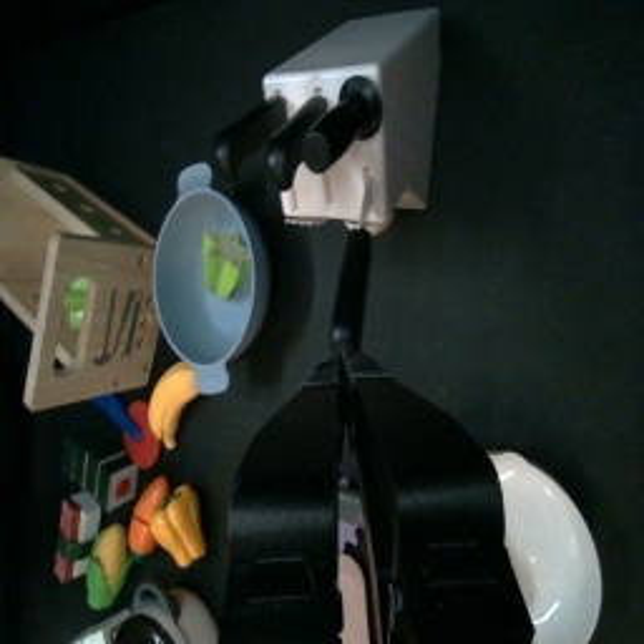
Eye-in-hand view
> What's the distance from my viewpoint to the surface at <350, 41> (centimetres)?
approx. 24.8 centimetres
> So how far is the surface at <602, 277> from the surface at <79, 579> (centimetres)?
approx. 66.2 centimetres
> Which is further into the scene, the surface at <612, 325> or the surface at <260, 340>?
the surface at <260, 340>
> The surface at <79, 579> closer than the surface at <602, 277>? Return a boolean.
false
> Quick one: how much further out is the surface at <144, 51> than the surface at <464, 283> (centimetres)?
approx. 14.2 centimetres
